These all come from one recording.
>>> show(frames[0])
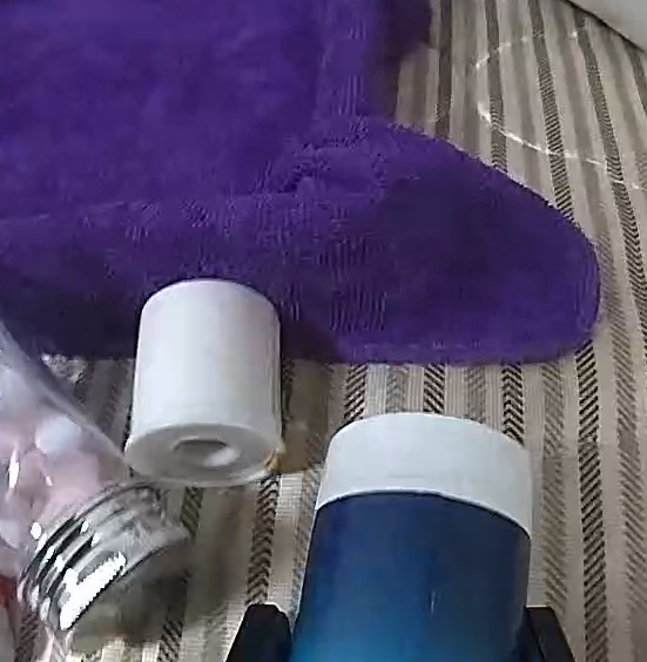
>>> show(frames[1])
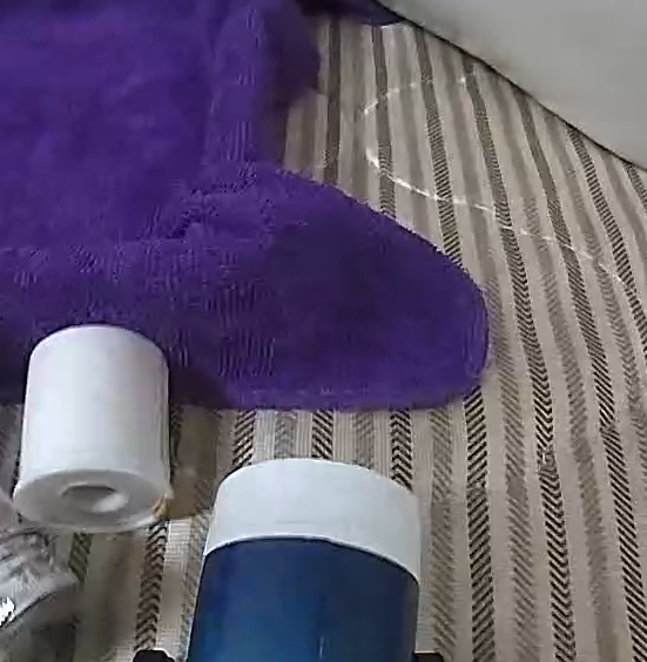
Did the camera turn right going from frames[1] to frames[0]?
no
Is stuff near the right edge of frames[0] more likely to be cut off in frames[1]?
no
